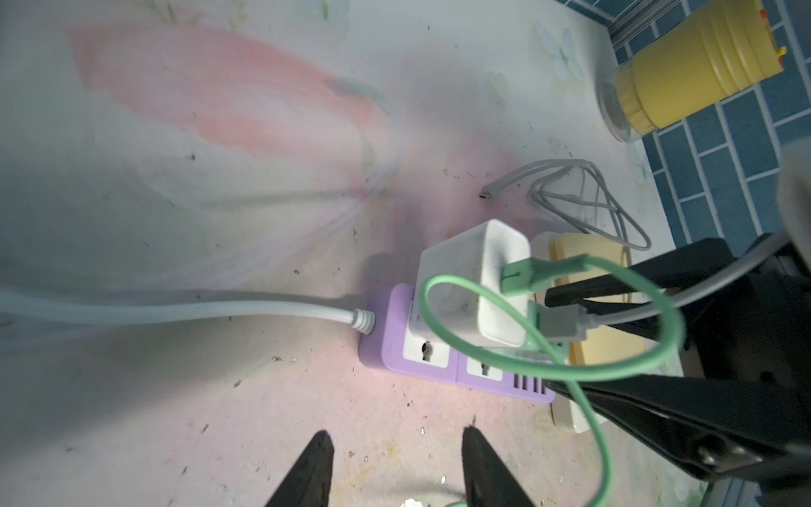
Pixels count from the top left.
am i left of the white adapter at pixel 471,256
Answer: yes
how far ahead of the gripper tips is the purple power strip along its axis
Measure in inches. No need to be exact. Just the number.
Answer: 3
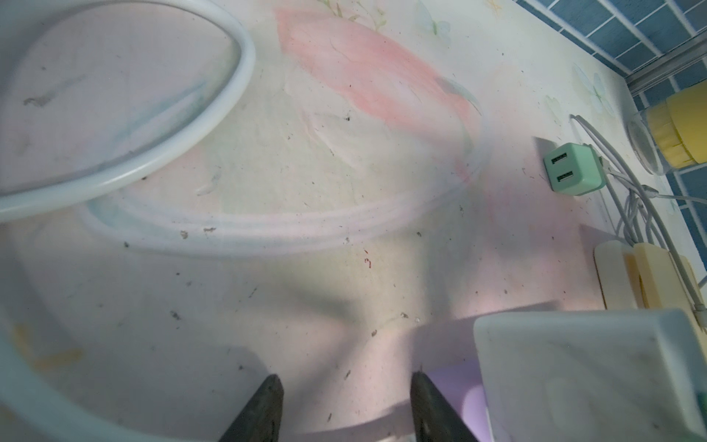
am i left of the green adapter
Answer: yes
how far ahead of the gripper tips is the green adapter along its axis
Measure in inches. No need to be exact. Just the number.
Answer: 7
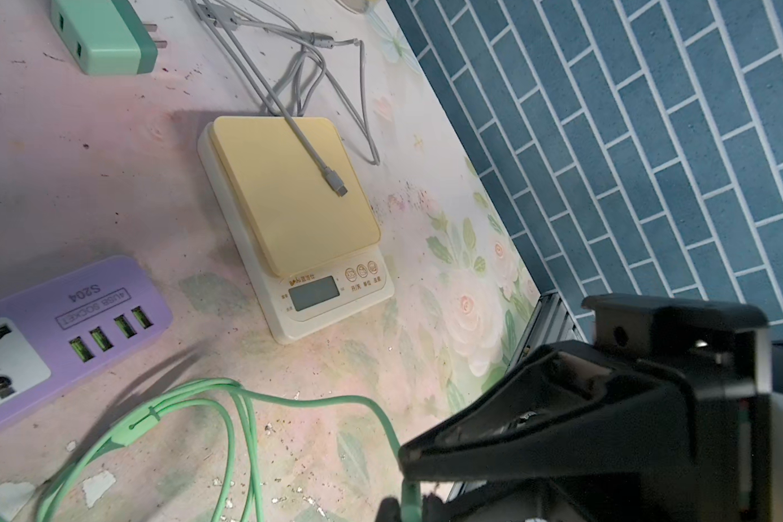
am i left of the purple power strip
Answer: no
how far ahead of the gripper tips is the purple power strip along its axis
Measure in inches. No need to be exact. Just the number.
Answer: 4
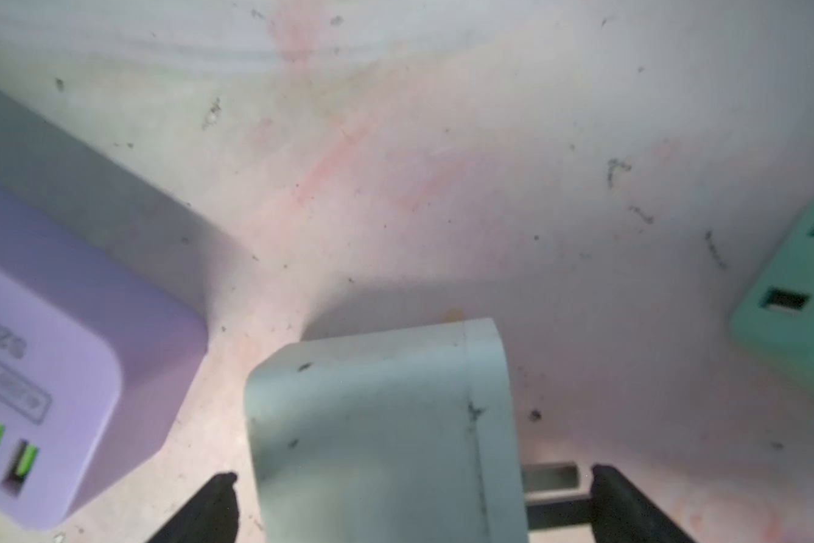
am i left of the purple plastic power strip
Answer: no
